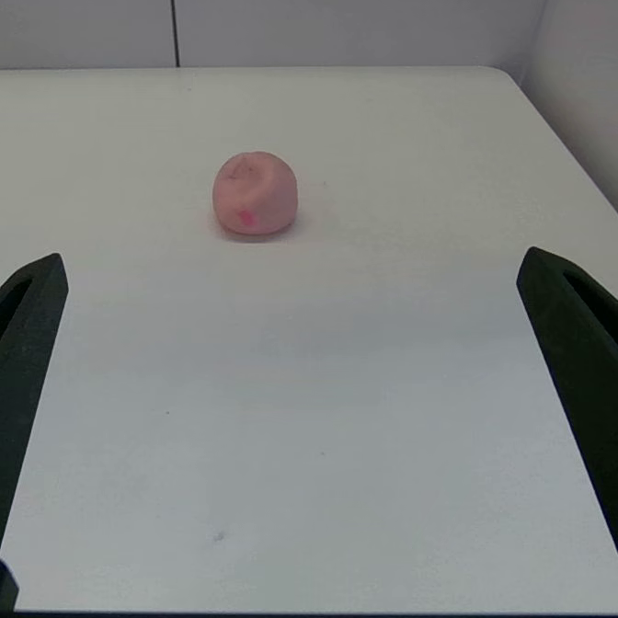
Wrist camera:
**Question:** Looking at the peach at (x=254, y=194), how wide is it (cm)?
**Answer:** 5.9

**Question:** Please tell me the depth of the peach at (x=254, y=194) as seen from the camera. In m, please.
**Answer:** 0.406

